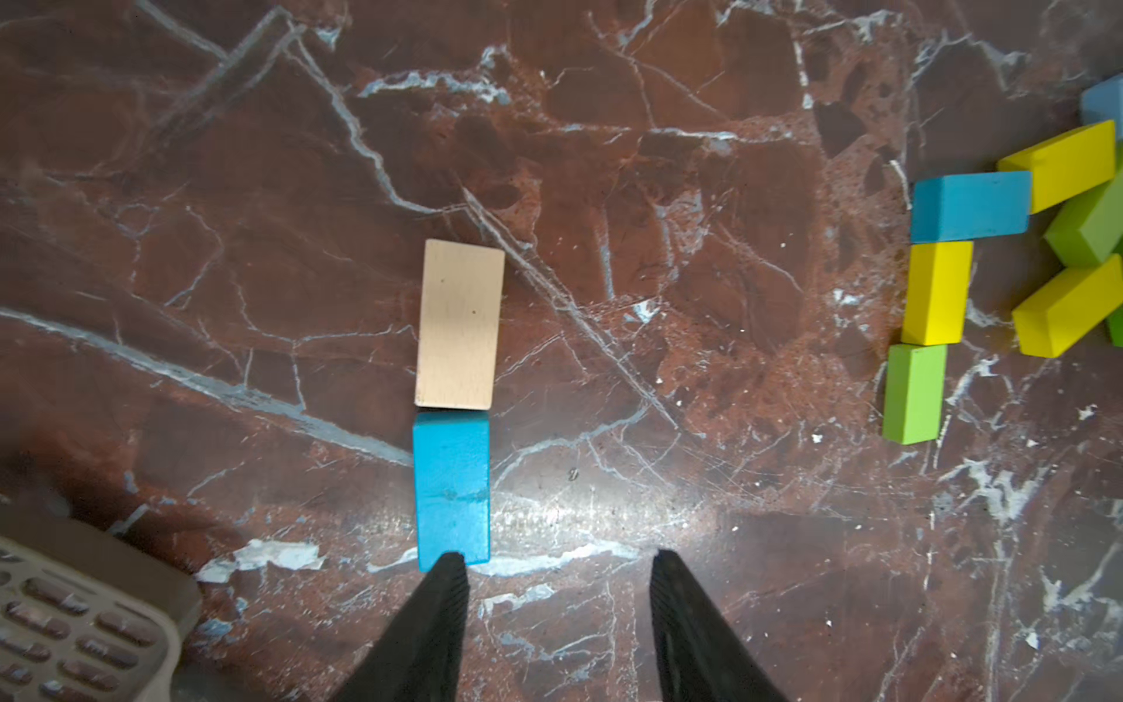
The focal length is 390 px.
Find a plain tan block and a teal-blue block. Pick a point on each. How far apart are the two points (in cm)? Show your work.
Plain tan block: at (462, 284), depth ≈ 14.8 cm
Teal-blue block: at (450, 434), depth ≈ 15.6 cm
Offset in the image plane ≈ 5.5 cm
Depth offset = 15.6 - 14.8 = 0.8 cm
Total distance = sqrt(offset in the image plane^2 + depth offset^2) = sqrt(5.5^2 + 0.8^2) = 5.6 cm
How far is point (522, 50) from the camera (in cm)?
15.5
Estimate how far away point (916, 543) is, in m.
0.246
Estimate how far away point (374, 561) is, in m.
0.171
